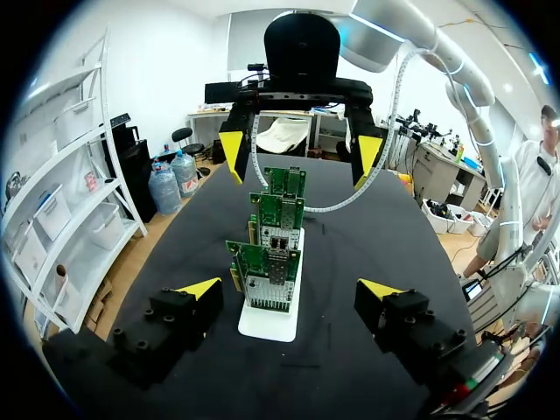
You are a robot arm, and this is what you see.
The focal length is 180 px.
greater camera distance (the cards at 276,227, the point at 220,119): the point at 220,119
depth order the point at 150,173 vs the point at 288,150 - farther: the point at 288,150
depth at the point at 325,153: 266 centimeters
